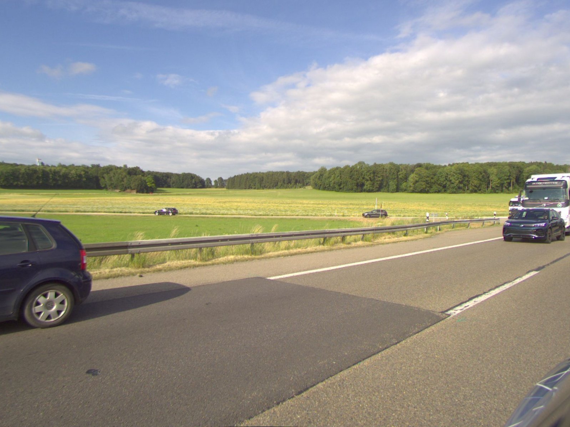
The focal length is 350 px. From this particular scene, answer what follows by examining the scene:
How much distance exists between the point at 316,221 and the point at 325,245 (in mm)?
42975

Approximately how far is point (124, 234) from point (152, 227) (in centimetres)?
875

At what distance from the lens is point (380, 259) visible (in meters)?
11.1

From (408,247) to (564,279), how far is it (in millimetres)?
6953

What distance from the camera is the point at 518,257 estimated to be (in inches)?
467

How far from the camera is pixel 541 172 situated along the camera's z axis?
24966 millimetres

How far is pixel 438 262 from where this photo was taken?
10534 mm

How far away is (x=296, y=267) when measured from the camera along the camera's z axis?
9.39 metres

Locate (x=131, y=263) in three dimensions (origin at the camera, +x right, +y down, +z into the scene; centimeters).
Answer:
(-385, 121, 867)

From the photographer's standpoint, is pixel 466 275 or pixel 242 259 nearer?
pixel 466 275

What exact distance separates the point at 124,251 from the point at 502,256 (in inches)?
454

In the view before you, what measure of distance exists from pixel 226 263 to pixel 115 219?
189 feet

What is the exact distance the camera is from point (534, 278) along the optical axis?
8.12 m

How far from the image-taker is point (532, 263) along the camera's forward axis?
1041cm

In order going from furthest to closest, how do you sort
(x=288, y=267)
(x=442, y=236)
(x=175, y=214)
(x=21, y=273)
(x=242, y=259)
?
(x=175, y=214) > (x=442, y=236) > (x=242, y=259) > (x=288, y=267) > (x=21, y=273)

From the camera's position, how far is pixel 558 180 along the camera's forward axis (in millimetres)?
22912

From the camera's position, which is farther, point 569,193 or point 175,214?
point 175,214

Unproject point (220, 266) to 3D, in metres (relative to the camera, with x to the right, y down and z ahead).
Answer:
(-1.72, 1.36, 9.30)

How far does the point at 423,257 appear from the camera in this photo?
11762 millimetres

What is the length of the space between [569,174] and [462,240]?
10.9 metres

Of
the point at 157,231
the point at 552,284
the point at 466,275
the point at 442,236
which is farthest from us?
the point at 157,231

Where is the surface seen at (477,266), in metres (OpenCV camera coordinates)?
(5.13, 1.36, 9.80)

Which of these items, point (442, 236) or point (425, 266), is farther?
point (442, 236)
